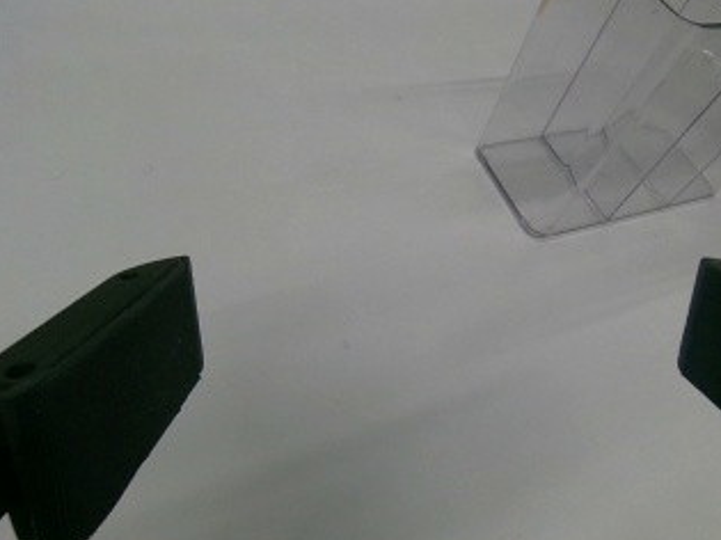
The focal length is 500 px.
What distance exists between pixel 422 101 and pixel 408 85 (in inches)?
0.53

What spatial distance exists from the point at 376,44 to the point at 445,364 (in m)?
0.188

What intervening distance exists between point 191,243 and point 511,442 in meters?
0.131

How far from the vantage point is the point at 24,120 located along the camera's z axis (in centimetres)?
20.5

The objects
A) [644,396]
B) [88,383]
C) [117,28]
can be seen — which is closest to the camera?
[88,383]

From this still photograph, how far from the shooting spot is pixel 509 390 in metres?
0.170

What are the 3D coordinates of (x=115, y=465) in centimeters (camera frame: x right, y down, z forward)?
(-3.3, 2.6, 6.9)

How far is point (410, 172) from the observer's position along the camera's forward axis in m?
0.222

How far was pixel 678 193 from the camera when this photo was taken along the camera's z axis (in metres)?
0.225

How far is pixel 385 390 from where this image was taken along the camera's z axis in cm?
16.4

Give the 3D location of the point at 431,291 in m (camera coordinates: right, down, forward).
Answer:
(0.027, 0.008, 0.188)

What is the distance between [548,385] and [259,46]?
0.210 metres

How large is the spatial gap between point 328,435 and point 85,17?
22.7cm

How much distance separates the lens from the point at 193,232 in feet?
0.614

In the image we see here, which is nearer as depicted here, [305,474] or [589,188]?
[305,474]

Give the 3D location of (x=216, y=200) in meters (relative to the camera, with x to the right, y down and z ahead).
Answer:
(-0.055, -0.027, 0.197)

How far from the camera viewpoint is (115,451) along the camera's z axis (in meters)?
0.069

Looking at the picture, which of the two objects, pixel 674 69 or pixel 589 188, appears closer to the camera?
pixel 674 69

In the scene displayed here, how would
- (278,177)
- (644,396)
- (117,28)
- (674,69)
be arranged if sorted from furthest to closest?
(117,28) > (278,177) > (644,396) > (674,69)

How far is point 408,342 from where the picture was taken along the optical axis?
0.175 m

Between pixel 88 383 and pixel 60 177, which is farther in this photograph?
pixel 60 177

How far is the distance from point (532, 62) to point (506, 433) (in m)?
0.139

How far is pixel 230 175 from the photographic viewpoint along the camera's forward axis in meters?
0.205
